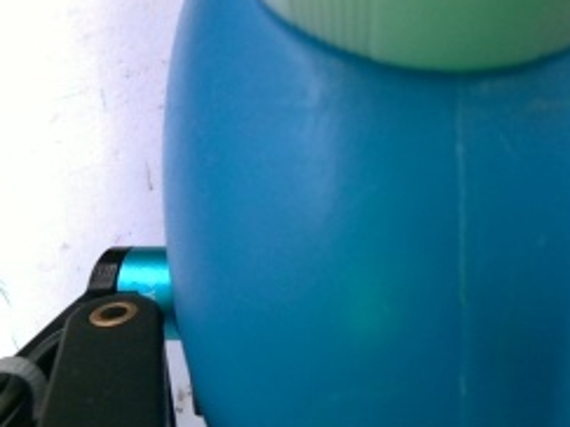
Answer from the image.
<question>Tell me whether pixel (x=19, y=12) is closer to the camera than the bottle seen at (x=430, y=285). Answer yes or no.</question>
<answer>no</answer>
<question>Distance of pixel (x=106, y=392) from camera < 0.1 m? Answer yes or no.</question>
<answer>yes</answer>
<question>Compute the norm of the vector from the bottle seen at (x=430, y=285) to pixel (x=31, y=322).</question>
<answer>197 mm</answer>
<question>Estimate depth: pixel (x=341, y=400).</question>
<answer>61 mm</answer>
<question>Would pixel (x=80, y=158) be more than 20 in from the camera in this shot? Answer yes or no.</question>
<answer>no</answer>
